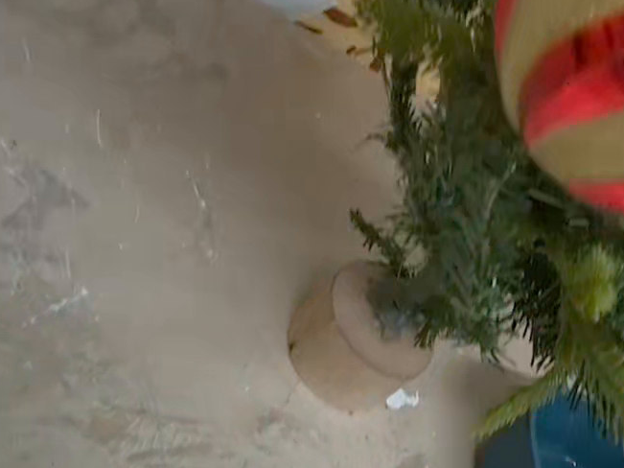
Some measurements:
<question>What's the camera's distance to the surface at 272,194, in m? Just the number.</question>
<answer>0.473</answer>
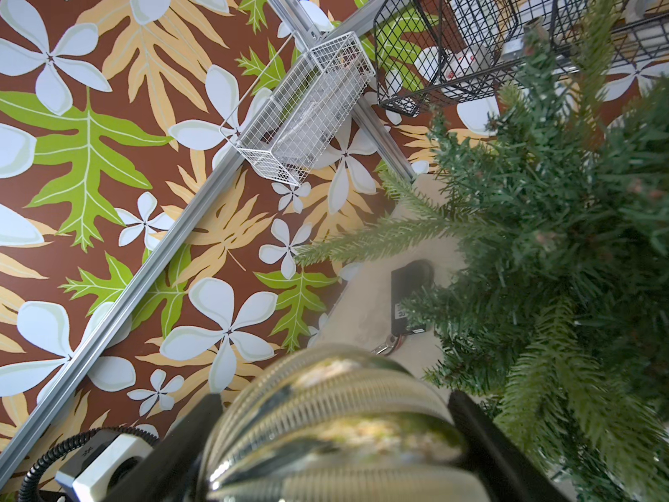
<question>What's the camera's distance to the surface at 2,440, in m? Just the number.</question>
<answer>0.474</answer>
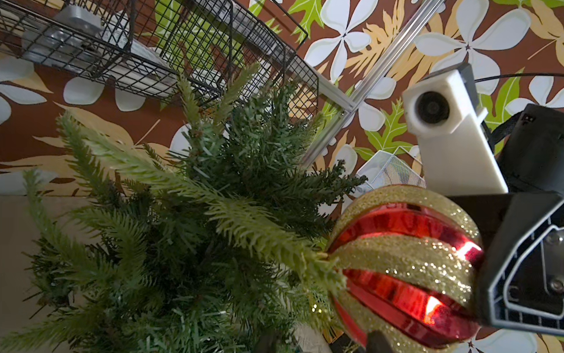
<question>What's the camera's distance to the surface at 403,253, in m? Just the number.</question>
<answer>0.105</answer>
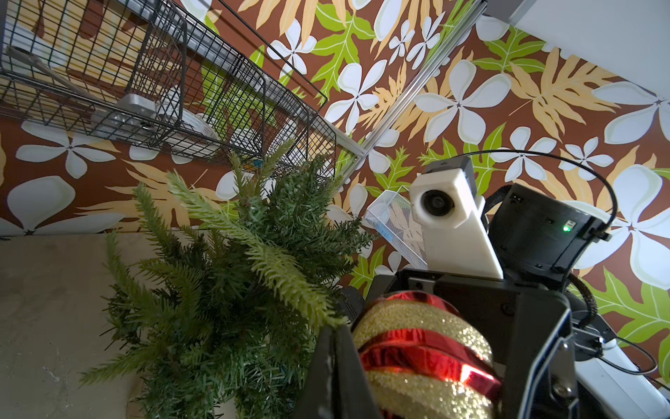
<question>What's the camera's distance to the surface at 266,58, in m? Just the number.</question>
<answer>0.427</answer>
